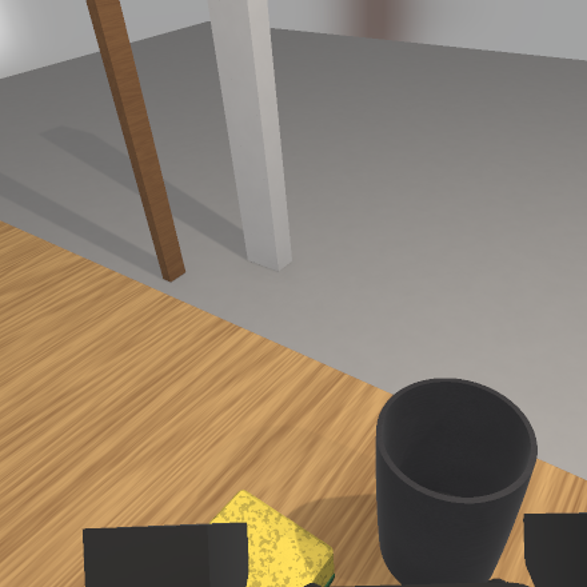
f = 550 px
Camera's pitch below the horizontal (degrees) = 36
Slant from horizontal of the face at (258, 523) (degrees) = 0
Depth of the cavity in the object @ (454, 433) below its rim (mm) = 91
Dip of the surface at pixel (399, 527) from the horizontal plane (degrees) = 88
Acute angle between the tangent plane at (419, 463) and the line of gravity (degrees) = 3
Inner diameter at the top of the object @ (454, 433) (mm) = 67
